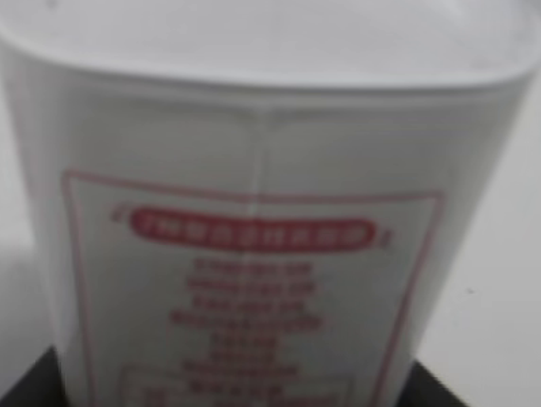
Q: fingertip offset to the bottle in gripper frame? Answer in a sentence.
A: Measured from the fingertips in the gripper frame, the bottle lies 2 mm right, 31 mm up and 33 mm back.
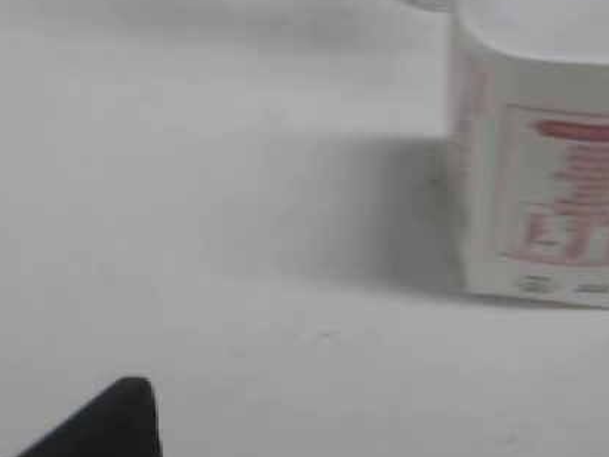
Q: fingertip offset to the bottle in gripper frame? Answer in a sentence.
A: Measured from the fingertips in the gripper frame, the bottle lies 42 mm right, 58 mm up and 47 mm forward.
